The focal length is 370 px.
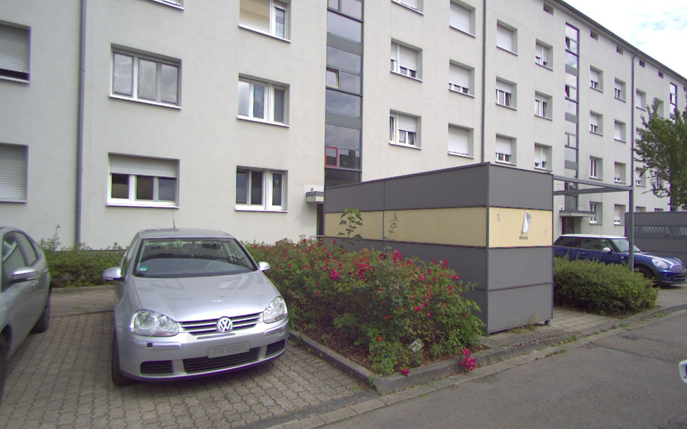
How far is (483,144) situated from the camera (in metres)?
18.1

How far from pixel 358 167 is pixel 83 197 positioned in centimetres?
868

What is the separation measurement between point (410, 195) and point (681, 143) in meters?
20.5

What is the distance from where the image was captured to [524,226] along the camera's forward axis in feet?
17.8

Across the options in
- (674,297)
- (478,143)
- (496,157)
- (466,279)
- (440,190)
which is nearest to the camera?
(466,279)

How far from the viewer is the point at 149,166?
10.4m

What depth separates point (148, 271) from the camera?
5225 mm

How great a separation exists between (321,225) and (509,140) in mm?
14865

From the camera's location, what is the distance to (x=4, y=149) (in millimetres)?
8743

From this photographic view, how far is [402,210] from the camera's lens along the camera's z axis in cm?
633

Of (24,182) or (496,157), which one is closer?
(24,182)

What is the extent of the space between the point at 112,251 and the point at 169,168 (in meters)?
2.81

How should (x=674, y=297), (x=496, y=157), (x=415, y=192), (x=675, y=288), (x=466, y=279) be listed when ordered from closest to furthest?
(x=466, y=279)
(x=415, y=192)
(x=674, y=297)
(x=675, y=288)
(x=496, y=157)

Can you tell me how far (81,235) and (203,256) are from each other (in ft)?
17.0

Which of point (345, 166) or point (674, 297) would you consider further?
point (345, 166)

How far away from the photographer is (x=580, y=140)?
23215mm

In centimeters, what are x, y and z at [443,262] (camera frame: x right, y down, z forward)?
(151, 70, 555)

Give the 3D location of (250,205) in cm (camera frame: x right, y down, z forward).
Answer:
(-304, -27, 1202)

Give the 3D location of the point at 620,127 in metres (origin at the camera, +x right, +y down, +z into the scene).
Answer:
(19.74, -5.93, 26.38)

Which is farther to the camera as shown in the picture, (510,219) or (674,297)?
(674,297)

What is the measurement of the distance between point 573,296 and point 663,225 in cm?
1304

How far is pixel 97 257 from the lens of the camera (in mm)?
8184

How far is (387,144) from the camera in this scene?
14754mm
